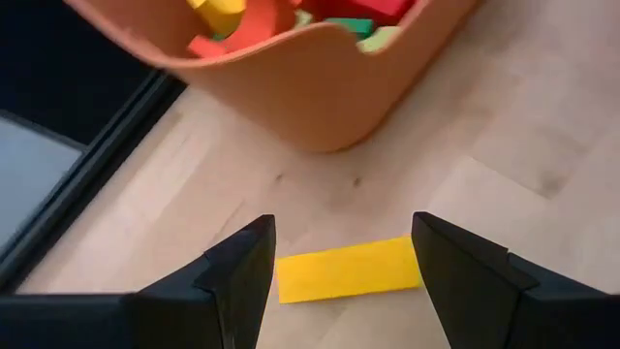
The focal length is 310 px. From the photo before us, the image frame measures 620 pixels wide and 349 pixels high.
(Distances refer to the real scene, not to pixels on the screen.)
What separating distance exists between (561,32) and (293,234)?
0.635 feet

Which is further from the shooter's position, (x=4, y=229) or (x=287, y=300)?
(x=4, y=229)

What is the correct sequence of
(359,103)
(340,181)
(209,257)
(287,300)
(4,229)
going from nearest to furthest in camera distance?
(209,257) → (359,103) → (287,300) → (340,181) → (4,229)

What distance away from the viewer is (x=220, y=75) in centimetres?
9.6

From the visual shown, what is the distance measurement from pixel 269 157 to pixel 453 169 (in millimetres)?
113

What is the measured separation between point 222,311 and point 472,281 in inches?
2.19

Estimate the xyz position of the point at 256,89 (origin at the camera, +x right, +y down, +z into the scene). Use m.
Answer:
(-0.019, -0.030, 0.107)

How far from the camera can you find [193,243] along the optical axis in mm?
208

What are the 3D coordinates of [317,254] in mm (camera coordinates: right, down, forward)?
(3, 41, 169)

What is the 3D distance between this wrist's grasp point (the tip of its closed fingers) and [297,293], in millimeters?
74

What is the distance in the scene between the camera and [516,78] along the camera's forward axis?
0.177 meters

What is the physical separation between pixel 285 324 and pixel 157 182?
0.459 feet

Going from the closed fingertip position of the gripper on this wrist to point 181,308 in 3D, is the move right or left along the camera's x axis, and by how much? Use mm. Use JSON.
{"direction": "left", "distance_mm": 30}

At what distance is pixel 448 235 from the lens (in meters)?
0.084

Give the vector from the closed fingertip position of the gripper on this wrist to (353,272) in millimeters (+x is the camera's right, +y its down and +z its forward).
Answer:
(11, 30, 51)

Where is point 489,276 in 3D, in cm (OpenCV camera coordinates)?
(3.7, 2.1, 6.5)

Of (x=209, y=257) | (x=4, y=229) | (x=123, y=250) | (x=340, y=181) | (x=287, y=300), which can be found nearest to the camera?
(x=209, y=257)

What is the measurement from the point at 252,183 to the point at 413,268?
0.112 metres

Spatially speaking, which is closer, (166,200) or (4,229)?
(166,200)

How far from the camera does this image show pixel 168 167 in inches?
9.23

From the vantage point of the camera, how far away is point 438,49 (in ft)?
0.645

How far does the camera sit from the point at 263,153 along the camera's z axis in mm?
212

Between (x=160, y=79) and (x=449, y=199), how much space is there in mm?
232

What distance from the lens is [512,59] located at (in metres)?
0.181

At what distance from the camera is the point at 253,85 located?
0.105m

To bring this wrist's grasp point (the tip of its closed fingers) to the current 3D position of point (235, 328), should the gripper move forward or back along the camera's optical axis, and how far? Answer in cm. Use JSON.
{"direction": "back", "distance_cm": 3.9}

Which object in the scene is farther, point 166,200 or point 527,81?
point 166,200
